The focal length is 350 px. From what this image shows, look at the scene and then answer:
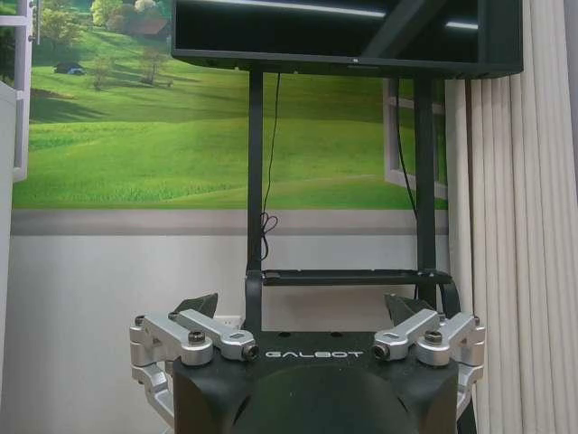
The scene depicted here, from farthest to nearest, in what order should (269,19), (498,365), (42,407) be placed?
1. (42,407)
2. (498,365)
3. (269,19)

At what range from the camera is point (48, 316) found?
110.8cm

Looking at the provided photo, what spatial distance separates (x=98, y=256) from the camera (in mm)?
1121

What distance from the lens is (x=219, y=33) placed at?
0.906m

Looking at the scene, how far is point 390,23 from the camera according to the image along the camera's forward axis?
0.946 meters

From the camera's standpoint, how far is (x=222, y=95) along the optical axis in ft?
3.807

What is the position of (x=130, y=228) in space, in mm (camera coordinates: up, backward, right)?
(-24, -1128, -493)

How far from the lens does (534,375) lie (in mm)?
1013

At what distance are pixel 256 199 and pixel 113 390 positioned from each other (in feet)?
2.481

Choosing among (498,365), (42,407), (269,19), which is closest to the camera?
(269,19)

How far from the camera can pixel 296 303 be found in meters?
1.141

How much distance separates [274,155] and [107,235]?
0.590 meters

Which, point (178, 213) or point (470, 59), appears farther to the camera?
point (178, 213)

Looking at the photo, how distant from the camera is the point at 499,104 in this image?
1.060 m

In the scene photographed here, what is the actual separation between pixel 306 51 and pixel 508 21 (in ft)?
1.890

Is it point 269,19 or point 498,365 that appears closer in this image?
point 269,19

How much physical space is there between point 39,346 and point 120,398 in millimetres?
302

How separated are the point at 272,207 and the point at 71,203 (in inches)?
25.22

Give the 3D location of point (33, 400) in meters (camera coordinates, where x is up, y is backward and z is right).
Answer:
(-0.560, -1.099, -0.783)

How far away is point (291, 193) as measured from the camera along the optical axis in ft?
3.784

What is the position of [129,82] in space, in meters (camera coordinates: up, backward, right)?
(0.451, -1.149, -0.507)

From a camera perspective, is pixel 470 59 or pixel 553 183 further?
pixel 553 183

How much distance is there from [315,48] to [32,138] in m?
0.931
